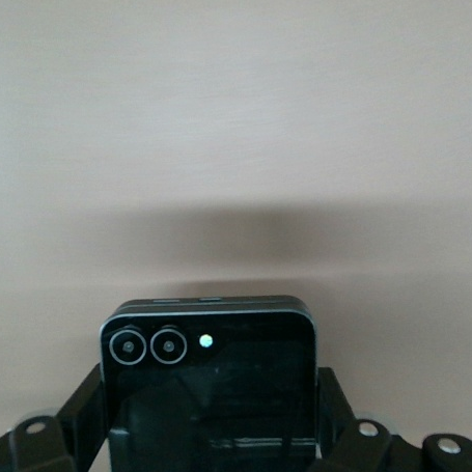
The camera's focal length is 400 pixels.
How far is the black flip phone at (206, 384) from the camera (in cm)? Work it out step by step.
True size ≈ 6.8 cm
Edges: (104, 384), (316, 384)
Size in the image = 316 − 104 = 212 px
Depth = focal length × true size / size in the image = 400 × 6.8 / 212 = 12.8 cm
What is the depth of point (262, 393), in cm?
12.7
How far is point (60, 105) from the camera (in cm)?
19.3
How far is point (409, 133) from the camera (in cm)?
18.9
